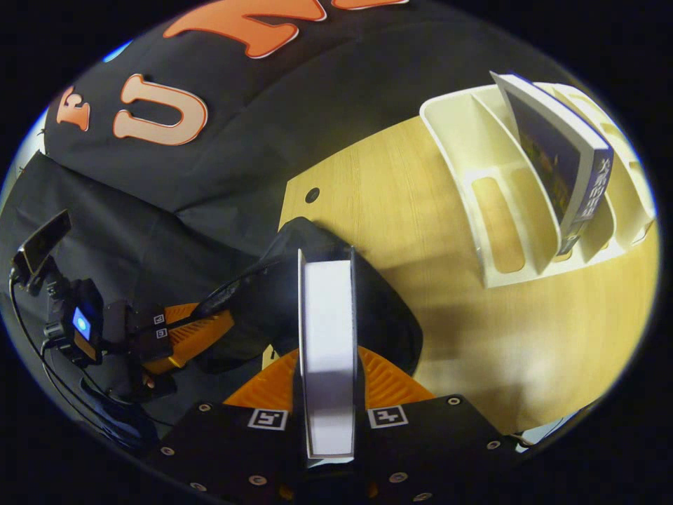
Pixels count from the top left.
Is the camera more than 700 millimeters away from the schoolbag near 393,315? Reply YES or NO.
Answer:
NO
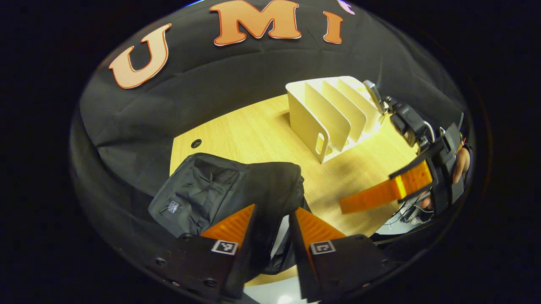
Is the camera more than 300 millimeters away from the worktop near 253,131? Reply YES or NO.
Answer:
YES
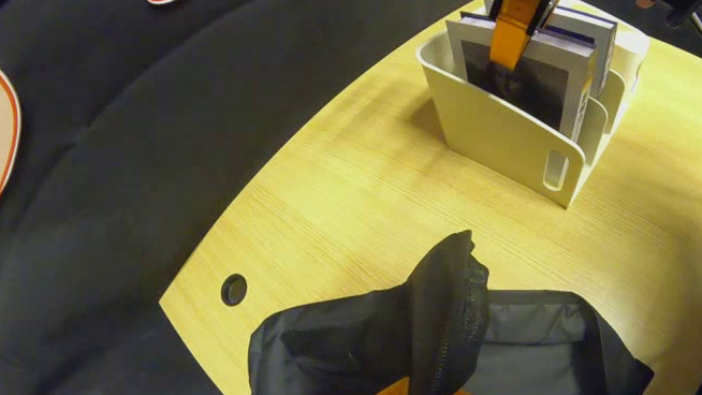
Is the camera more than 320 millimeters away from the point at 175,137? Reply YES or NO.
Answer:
YES
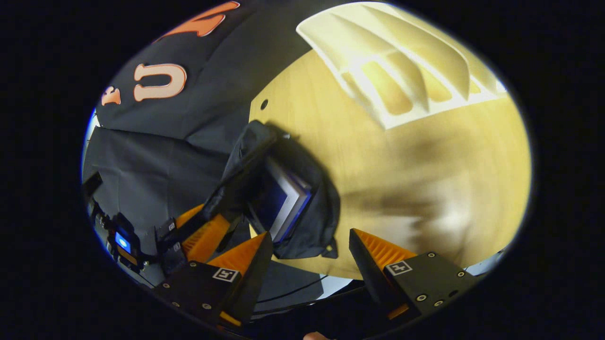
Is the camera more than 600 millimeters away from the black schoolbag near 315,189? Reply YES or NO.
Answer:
NO
